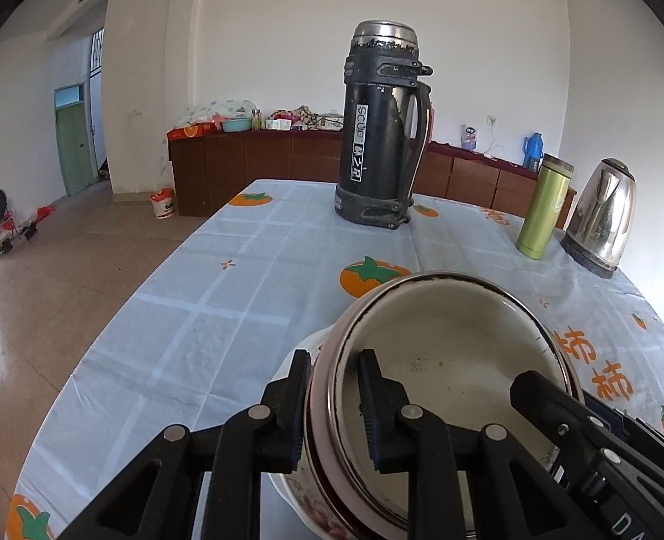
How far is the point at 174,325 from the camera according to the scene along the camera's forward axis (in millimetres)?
237

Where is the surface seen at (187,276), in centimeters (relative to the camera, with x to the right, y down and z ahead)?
(-17.2, 0.6, 30.3)

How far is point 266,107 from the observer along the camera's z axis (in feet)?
7.24

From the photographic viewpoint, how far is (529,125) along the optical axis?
1.83m

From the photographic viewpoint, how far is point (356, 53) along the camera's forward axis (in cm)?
31.7

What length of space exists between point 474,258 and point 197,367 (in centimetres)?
38.5

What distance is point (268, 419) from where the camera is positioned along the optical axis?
0.07 metres

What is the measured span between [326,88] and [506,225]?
215.8cm

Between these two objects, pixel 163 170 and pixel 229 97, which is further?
pixel 163 170

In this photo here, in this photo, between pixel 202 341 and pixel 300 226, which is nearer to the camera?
pixel 202 341

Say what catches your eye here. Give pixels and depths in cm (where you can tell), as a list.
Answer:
- green flask [543,208]: 36.8 cm
- tablecloth [237,300]: 27.6 cm
- steel kettle [600,216]
- tall black thermos [381,130]: 36.5 cm
- enamel bowl [447,363]: 13.2 cm

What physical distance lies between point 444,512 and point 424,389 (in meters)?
0.10

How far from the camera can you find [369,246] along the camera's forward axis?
1.260 ft

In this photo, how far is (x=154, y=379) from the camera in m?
0.18

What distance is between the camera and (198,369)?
0.20 metres

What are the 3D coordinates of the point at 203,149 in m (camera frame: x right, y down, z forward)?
(-1.087, -1.037, 2.064)

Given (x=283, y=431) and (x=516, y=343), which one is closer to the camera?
(x=283, y=431)

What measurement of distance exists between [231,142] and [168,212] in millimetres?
1061
